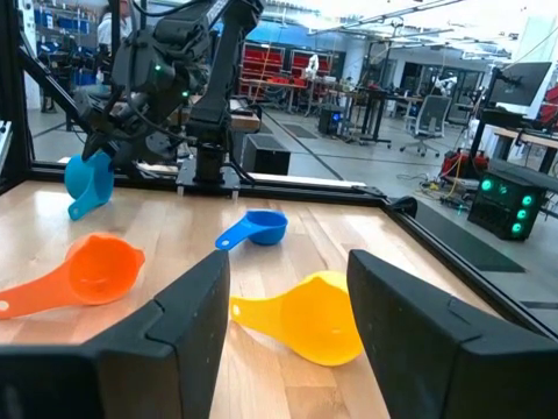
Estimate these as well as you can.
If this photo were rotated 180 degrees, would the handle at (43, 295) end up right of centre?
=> yes
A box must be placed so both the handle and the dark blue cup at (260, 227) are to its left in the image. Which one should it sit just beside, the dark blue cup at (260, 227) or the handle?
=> the dark blue cup
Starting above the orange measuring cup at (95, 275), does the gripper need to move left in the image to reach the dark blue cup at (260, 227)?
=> no
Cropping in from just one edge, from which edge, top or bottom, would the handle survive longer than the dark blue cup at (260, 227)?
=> top
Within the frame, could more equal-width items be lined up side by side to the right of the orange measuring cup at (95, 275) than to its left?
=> yes
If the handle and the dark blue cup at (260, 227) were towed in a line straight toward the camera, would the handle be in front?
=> yes
